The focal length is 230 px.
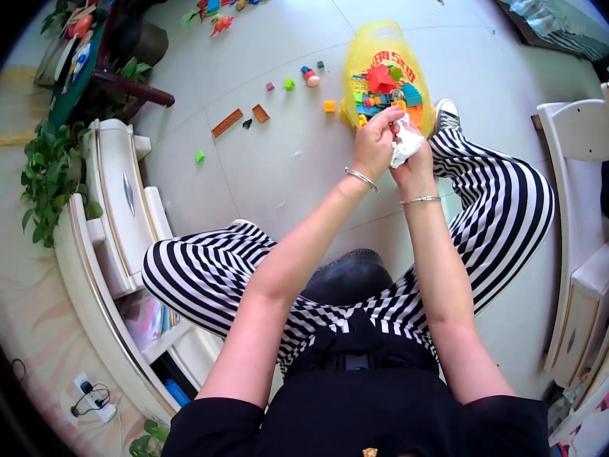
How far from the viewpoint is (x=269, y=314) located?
0.274 m

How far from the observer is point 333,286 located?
0.521 m

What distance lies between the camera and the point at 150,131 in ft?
2.560

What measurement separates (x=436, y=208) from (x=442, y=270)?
90mm

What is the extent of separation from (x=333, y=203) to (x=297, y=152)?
0.434 metres

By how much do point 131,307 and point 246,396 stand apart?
2.487 ft

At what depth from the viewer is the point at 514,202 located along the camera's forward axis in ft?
0.713

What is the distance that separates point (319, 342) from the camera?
34.1 centimetres

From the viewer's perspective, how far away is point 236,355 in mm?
211

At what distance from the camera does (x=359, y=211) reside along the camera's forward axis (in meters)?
0.667

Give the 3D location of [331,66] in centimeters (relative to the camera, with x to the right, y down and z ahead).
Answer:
(7.9, -52.8, 62.6)

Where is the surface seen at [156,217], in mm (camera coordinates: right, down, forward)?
(-529, -42, 713)

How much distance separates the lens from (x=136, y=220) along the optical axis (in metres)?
0.615

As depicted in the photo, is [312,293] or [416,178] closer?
[416,178]

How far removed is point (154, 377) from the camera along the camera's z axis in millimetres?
459

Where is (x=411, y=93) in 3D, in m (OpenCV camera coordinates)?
(0.272, -0.356, 0.490)

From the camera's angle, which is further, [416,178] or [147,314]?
[147,314]

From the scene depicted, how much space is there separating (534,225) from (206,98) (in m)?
0.958

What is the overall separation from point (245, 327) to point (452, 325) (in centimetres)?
27.5

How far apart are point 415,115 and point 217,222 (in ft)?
2.310
